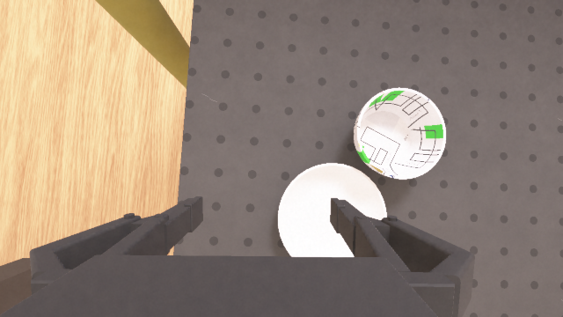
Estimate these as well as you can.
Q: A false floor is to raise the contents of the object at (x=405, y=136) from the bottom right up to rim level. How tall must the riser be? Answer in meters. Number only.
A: 0.042
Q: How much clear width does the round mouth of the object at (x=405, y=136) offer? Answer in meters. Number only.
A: 0.108
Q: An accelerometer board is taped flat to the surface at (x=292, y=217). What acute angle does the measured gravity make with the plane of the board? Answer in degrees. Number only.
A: 56
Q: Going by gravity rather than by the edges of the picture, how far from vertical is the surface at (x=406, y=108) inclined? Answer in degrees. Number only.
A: 24
